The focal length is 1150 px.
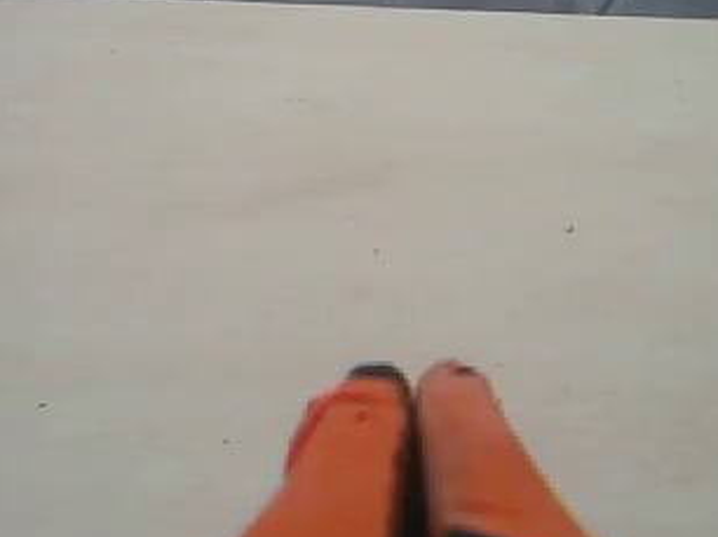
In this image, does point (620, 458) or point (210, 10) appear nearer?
point (620, 458)

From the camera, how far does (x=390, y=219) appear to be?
48.7 cm

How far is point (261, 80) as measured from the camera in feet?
1.933

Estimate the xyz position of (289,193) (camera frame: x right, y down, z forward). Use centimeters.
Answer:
(-3.0, -3.3, 50.3)

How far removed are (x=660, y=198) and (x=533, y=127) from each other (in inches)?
3.12

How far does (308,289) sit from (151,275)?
0.061 meters

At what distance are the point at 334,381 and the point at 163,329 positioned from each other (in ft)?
0.225

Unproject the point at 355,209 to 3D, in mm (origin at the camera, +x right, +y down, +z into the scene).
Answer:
(-2, -25, 494)

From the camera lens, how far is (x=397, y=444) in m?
0.099

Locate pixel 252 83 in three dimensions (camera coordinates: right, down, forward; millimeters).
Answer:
(-55, -95, 587)

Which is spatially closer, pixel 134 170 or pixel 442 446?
pixel 442 446

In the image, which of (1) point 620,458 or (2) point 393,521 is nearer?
(2) point 393,521

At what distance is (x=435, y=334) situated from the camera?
0.427 metres

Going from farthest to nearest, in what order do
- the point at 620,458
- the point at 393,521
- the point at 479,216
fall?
the point at 479,216 > the point at 620,458 > the point at 393,521

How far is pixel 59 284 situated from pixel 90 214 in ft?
0.158

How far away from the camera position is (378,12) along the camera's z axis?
0.663 metres

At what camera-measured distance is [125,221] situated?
0.483 m

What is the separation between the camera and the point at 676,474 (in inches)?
14.66

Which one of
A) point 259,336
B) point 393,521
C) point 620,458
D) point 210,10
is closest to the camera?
point 393,521

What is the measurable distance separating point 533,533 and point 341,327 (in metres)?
0.344

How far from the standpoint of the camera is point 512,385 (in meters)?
0.405

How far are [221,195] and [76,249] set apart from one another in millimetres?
67

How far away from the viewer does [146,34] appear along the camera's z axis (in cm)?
63.4
